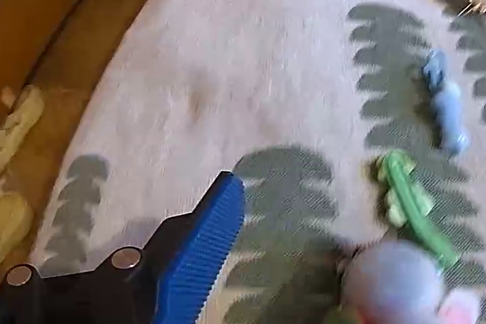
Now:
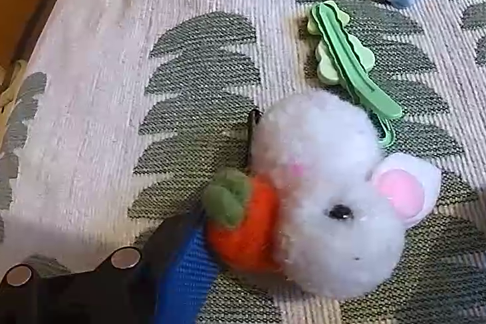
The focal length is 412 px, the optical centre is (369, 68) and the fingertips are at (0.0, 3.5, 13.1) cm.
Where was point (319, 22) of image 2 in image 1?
[388, 173]
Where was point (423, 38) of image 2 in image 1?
[469, 185]
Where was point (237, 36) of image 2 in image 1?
[313, 174]
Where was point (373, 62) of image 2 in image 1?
[431, 208]
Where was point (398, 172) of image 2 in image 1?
[456, 304]
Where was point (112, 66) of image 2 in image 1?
[189, 175]
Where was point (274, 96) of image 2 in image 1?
[352, 233]
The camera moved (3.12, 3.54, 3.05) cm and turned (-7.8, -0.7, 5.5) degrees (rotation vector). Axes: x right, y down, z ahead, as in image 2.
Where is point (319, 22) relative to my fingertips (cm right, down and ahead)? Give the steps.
Same point in image 1: (388, 173)
Lens distortion: small
With the camera's turn undone = (388, 173) rotated by (7.8, 0.7, -5.5) degrees = (400, 113)
Disparity in y = 113 − 22 = 91 px
Pixels from centre = 113 − 68 = 45 px
Depth = (focal length × move down − pixels from centre × move ahead) ÷ disparity = (412 × 3.54 − 45 × 3.05) ÷ 91 = (1458.48 − 137.25) ÷ 91 = 1321.23 ÷ 91 = 14.5 cm
Right of the camera = (x − centre x) × depth ÷ focal length = (319 − 369) × 14.5 ÷ 412 = -1.8 cm
Down from the camera = (y − centre y) × depth ÷ focal length = (22 − 68) × 14.5 ÷ 412 = -1.6 cm
Offset = (right, down, depth) − fingertips = (-1.8, -1.6, 14.5) − (0.0, 3.5, 13.1) = (-1.8, -5.1, 1.4) cm
Would the fingertips close on that exact spot? no
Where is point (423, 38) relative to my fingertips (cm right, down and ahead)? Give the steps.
Same point in image 1: (469, 185)
Lens distortion: too large to triangulate
Depth by eye ≈ 15.2 cm
Right of the camera = (x − centre x) × depth ÷ focal length = (423 − 369) × 15.2 ÷ 412 = 2.0 cm
Down from the camera = (y − centre y) × depth ÷ focal length = (38 − 68) × 15.2 ÷ 412 = -1.1 cm
Offset = (right, down, depth) − fingertips = (2.0, -1.1, 15.2) − (0.0, 3.5, 13.1) = (2.0, -4.6, 2.1) cm
Would the fingertips close on that exact spot? no
